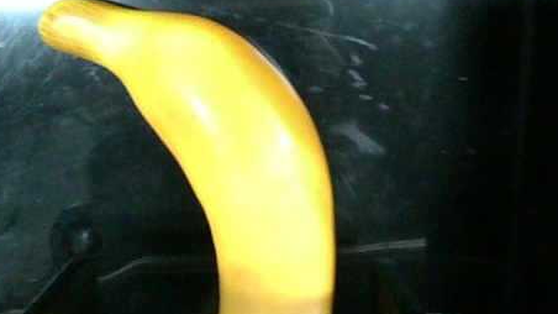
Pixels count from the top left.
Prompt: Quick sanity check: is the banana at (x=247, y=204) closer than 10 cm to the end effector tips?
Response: Yep.

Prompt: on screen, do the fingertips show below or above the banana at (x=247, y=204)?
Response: Below.

